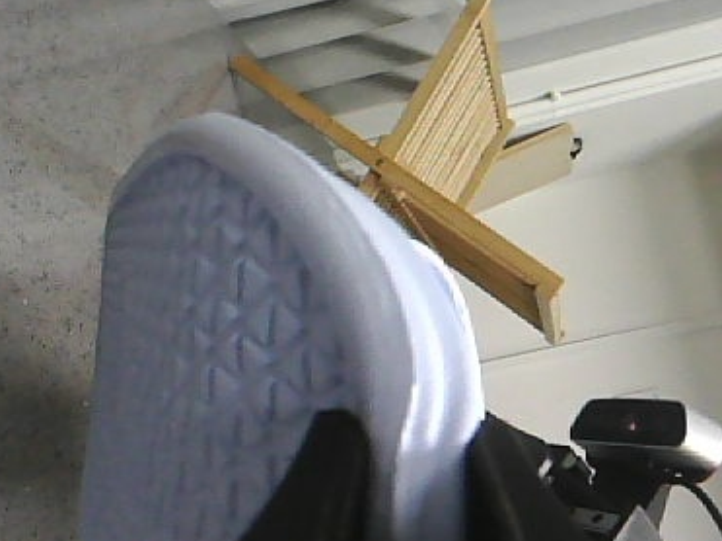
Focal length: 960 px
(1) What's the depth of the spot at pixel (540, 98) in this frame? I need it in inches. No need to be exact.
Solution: 56 inches.
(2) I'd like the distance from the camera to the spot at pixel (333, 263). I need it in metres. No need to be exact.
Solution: 0.12 metres.
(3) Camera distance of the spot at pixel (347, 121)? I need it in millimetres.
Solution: 1374 millimetres.
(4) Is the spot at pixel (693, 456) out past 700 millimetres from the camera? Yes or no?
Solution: No.
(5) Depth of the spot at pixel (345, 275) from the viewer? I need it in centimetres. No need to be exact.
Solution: 12 centimetres.
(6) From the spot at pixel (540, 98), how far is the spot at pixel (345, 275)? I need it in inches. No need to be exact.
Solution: 54 inches.
